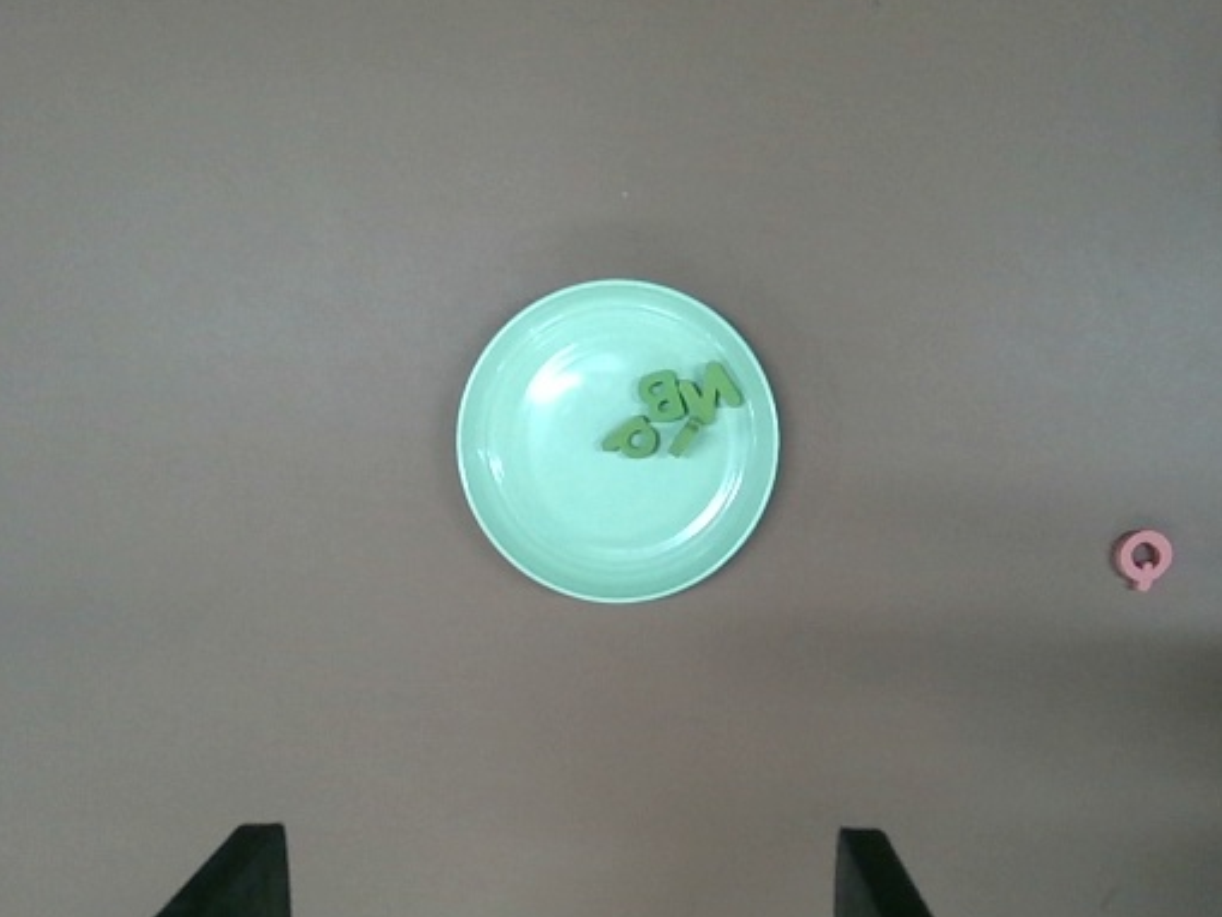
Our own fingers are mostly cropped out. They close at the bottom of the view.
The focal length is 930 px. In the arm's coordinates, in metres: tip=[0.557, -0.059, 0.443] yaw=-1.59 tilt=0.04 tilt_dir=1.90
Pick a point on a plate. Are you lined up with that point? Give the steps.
Plate: at (637, 519)
Where the gripper would land: (633, 554)
Offset right in the picture ≈ 0.003 m
Offset up in the picture ≈ 0.023 m
Picture right, in the arm's axes = (cos(yaw), sin(yaw)) = (cos(-1.59), sin(-1.59)) = (-0.019, -1.000)
Picture up, in the arm's axes = (-sin(yaw), cos(yaw)) = (1.000, -0.019)
Move = offset right × picture right + offset up × picture up = 0.003 × (-0.019, -1.000) + 0.023 × (1.000, -0.019) = (0.023, -0.003) m
Goal = tip + move = (0.557, -0.059) + (0.023, -0.003) = (0.580, -0.062) m
Length of the move = √(0.023² + (-0.003)²) = 0.023 m
Lined up (within 0.02 m)? 0.023 ≥ 0.02, so no
